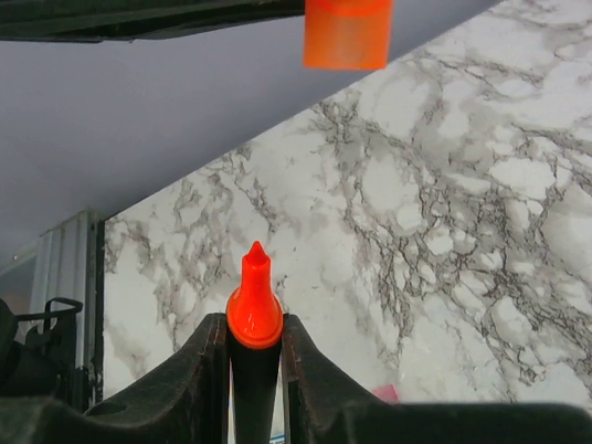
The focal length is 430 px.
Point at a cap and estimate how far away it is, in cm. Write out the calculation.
Position in the image: (348, 33)
Opposite edges: (305, 35), (390, 35)
Size in the image = 390 - 305 = 85 px
Real size ≈ 1.5 cm
Distance = focal length × real size / size in the image = 430 × 1.5 / 85 = 7.6 cm
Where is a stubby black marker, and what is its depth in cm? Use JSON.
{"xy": [253, 387], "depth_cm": 13.5}
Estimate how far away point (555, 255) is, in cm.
33.2
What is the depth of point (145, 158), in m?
0.622
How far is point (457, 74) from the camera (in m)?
0.496
